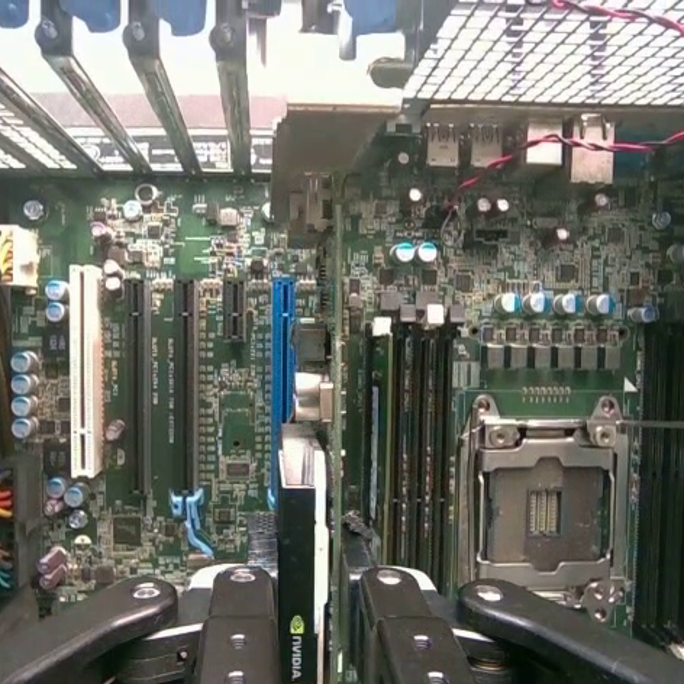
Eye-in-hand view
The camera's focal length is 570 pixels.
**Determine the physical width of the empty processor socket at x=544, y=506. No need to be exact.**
0.07 m

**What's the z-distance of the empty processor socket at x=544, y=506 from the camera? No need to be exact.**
0.25 m

